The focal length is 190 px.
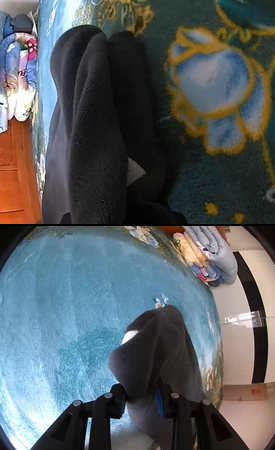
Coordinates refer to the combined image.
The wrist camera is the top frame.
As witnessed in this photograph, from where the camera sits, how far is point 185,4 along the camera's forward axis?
0.399ft

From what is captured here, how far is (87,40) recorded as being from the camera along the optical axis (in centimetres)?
16.7

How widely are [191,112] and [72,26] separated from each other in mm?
355

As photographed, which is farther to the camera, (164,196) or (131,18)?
(131,18)

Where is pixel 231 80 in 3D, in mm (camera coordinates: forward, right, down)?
(96, 51, -19)

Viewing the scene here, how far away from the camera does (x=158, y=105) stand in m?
0.147

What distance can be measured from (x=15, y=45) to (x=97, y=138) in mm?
1151

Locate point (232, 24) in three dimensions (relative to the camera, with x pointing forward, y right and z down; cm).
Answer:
(9.2, 5.4, -5.2)

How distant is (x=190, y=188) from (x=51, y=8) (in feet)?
2.763

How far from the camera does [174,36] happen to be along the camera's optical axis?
5.26 inches

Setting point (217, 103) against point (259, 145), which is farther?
point (217, 103)

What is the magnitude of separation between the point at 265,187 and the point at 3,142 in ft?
4.395

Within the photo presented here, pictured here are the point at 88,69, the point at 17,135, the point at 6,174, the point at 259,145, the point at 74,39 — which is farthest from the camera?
the point at 17,135

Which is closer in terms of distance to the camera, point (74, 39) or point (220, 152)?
point (220, 152)

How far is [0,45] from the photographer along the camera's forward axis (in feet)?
2.893

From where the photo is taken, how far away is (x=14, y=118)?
1.127 m

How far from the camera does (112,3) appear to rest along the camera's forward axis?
8.56 inches

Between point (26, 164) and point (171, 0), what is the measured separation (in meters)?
1.245

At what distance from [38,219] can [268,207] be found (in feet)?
4.092

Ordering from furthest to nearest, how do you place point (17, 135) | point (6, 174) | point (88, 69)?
1. point (17, 135)
2. point (6, 174)
3. point (88, 69)

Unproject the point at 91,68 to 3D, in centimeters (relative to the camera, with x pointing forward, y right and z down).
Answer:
(12.3, -3.0, -3.0)

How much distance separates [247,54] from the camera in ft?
0.283

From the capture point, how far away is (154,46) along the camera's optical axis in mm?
152
